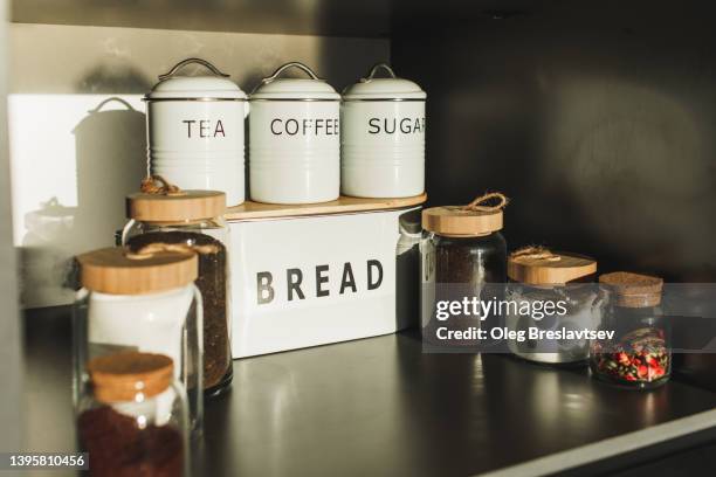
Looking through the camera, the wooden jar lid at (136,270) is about 1.1 metres away.
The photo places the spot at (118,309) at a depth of 1.1 metres.
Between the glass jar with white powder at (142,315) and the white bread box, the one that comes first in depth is the glass jar with white powder.
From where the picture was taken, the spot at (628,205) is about 1.3 metres away.
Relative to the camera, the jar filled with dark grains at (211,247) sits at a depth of 1.2 metres.
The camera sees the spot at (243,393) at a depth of 1.3 metres.
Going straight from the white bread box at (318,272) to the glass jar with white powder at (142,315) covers 0.3 metres.
